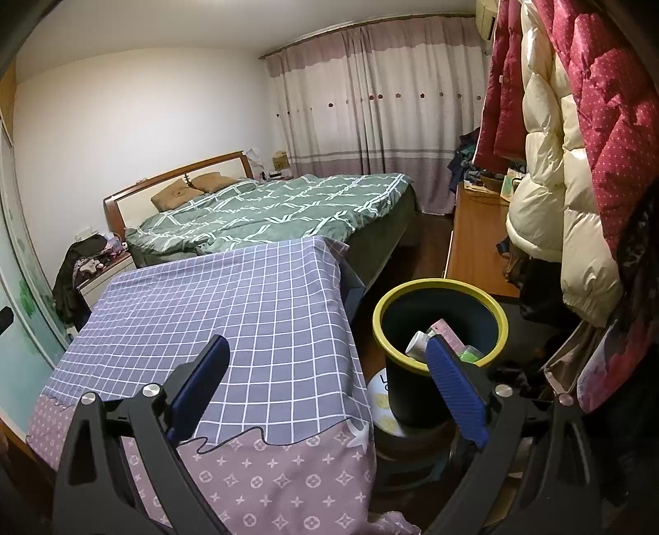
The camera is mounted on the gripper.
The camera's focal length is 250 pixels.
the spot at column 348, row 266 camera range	60.8 centimeters.
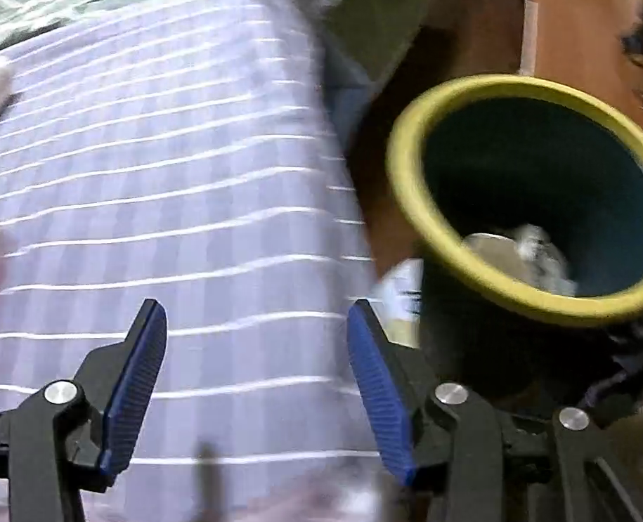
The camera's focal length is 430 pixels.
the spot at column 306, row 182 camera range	21.1 centimeters.
